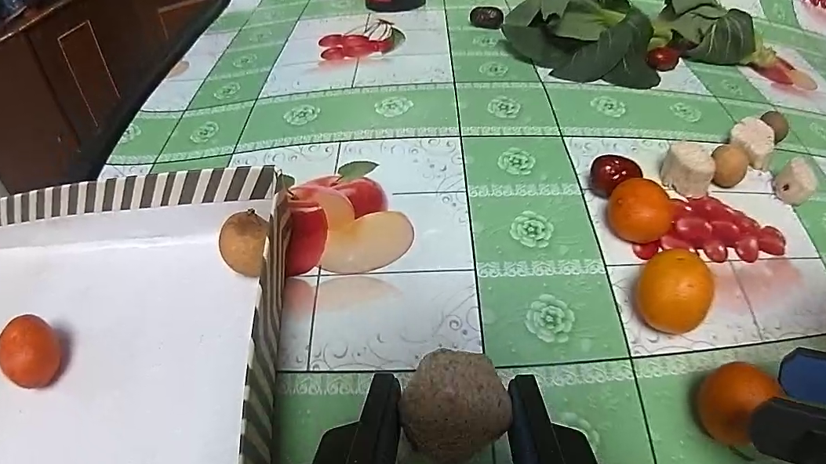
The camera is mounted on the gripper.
With the camera held level facing north, which way from centre lies the tan fruit located at (244, 242), east or west?
1. east
2. west
2

Exchanging the tan fruit located at (244, 242) with the rough brown fruit located at (456, 415), does the rough brown fruit located at (456, 415) travel toward the image's left or right side?
1. right
2. left
2

